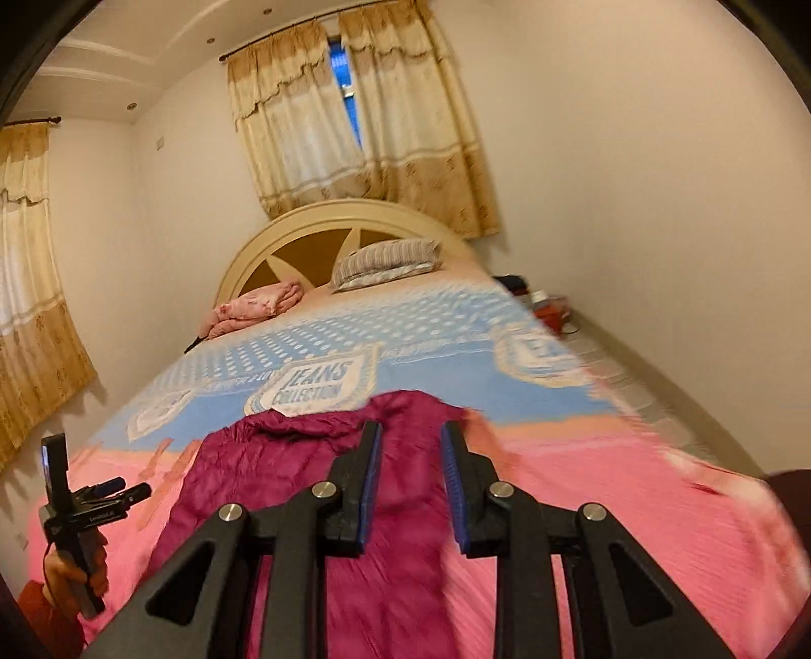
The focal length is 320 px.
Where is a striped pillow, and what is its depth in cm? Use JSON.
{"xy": [390, 259], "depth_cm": 150.6}
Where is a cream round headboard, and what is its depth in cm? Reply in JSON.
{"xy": [302, 246], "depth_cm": 173.0}
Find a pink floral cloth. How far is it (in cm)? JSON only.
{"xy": [263, 303], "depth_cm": 139.7}
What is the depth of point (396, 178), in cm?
161.0
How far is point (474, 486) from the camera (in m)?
0.075
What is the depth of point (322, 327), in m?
1.064
